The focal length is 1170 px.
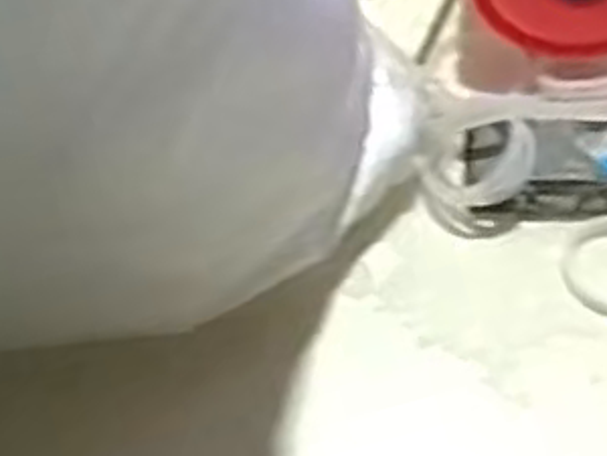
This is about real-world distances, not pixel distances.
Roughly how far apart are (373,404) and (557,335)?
0.10 m

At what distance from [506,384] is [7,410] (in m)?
0.24

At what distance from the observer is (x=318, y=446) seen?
0.55m

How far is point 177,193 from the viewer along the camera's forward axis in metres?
0.47

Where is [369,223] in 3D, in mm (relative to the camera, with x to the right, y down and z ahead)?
(36, -2, 625)

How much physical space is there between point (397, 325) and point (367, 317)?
0.053ft

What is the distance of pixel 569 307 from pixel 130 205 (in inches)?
9.73

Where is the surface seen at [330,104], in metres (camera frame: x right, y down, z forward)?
(0.013, -0.055, 0.532)

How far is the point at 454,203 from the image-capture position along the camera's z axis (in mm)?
630

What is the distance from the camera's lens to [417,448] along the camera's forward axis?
55.1cm

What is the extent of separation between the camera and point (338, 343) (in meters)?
0.58

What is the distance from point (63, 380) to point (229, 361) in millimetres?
82

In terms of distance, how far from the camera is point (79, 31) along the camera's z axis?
1.251ft

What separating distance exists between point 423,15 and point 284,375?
0.26m

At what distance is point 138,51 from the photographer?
0.40m

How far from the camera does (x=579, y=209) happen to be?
625 mm

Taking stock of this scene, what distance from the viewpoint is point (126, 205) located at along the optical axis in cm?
45.7

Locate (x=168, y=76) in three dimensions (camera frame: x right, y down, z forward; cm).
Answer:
(-4.6, -5.3, 41.8)
